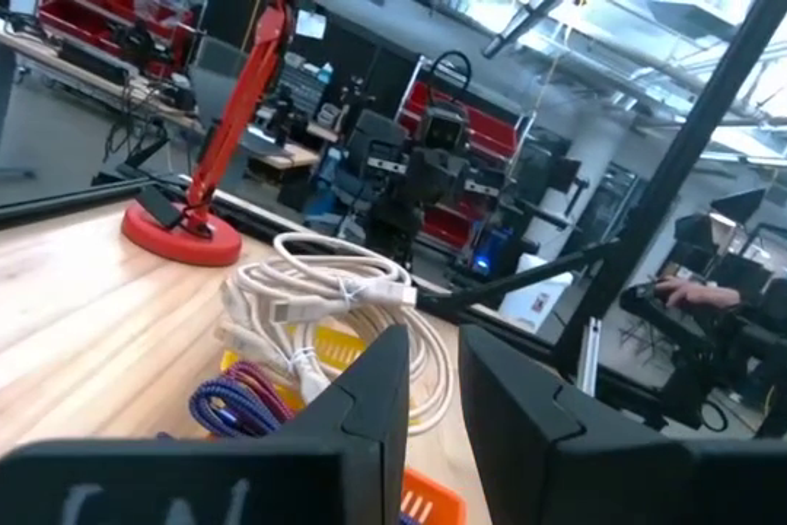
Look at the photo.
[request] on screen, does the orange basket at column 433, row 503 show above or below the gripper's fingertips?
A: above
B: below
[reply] B
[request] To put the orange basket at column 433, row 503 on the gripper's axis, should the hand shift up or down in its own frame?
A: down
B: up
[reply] A
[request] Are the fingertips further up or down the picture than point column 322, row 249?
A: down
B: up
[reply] A
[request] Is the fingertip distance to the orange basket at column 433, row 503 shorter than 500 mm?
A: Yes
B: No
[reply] A
